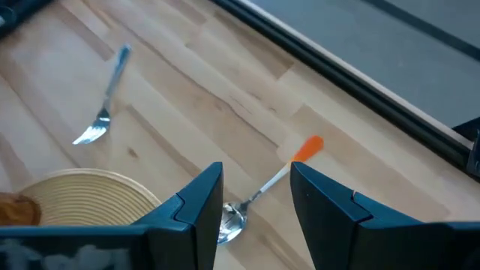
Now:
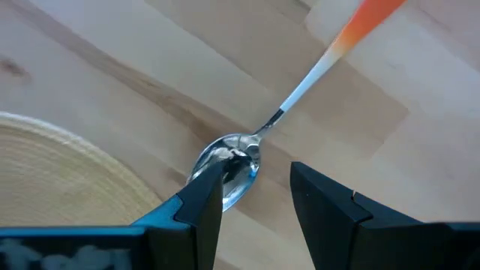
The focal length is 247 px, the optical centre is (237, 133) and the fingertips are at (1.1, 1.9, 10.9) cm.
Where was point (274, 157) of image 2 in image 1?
[255, 219]
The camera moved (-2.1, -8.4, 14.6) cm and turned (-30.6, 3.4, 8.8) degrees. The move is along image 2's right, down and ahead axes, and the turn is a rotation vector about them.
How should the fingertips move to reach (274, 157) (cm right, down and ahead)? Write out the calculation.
In image 1: (255, 219)
Lens distortion: small
Without the rotation = (255, 219) rotated by (30.6, -3.4, -8.8) degrees = (242, 81)
Parallax in y = 81 − 157 = -76 px
Pixels from centre = 81 − 133 = -52 px
Depth = (focal length × move down − pixels from centre × move ahead) / parallax = (247 × (-8.4) − (-52) × 14.6) / (-76) = (-2074.8 − (-759.2)) / (-76) = -1315.6 / (-76) = 17.3 cm
Right of the camera = (x − centre x) × depth / focal length = (274 − 237) × 17.3 / 247 = 2.6 cm
Down from the camera = (y − centre y) × depth / focal length = (157 − 133) × 17.3 / 247 = 1.7 cm
Offset = (right, down, depth) − fingertips = (2.6, 1.7, 17.3) − (1.1, 1.9, 10.9) = (1.5, -0.2, 6.4) cm
Would closing now pinch that exact spot? no
